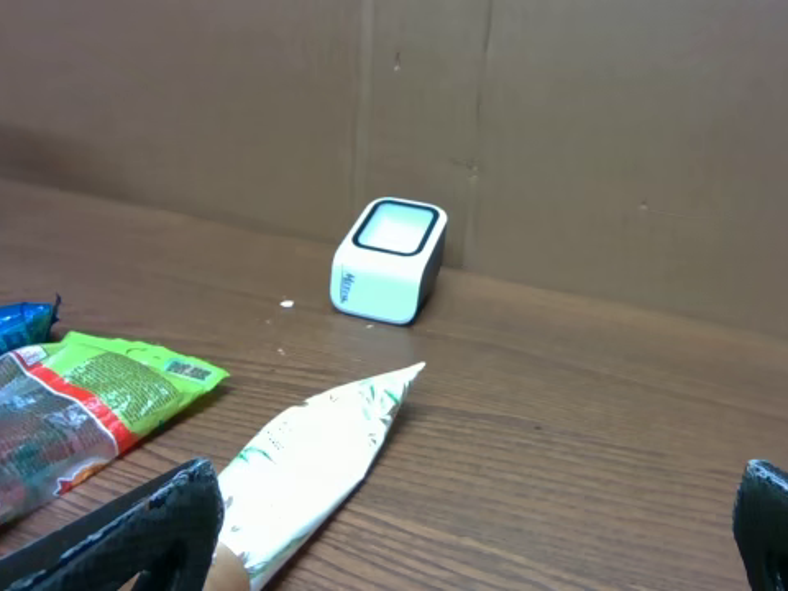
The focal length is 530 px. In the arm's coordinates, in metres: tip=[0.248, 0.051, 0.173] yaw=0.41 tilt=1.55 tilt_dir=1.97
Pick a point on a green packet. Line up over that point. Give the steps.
Green packet: at (64, 401)
Where the gripper would land: below the image
Gap right in the image ≈ -0.233 m
Gap up in the image ≈ 0.189 m
Image right, in the arm's axes = (cos(yaw), sin(yaw)) = (cos(0.41), sin(0.41)) = (0.917, 0.399)
Image up, in the arm's axes = (-sin(yaw), cos(yaw)) = (-0.399, 0.917)
Move = gap right * image right + gap up * image up = -0.233 * (0.917, 0.399) + 0.189 * (-0.399, 0.917) = (-0.289, 0.080) m
Goal = tip + move = (0.248, 0.051) + (-0.289, 0.080) = (-0.041, 0.131) m
Distance to move = sqrt((-0.289)^2 + 0.080^2) = 0.300 m
Lined up already (within 0.02 m)? 0.300 >= 0.02, so no
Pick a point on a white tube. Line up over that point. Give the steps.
White tube: at (299, 468)
Where the gripper would land: below the image
Gap right in the image ≈ -0.080 m
Gap up in the image ≈ 0.152 m
Image right, in the arm's axes = (cos(yaw), sin(yaw)) = (cos(0.41), sin(0.41)) = (0.917, 0.399)
Image up, in the arm's axes = (-sin(yaw), cos(yaw)) = (-0.399, 0.917)
Move = gap right * image right + gap up * image up = -0.080 * (0.917, 0.399) + 0.152 * (-0.399, 0.917) = (-0.134, 0.107) m
Goal = tip + move = (0.248, 0.051) + (-0.134, 0.107) = (0.114, 0.158) m
Distance to move = sqrt((-0.134)^2 + 0.107^2) = 0.171 m
Lined up already (within 0.02 m)? 0.171 >= 0.02, so no
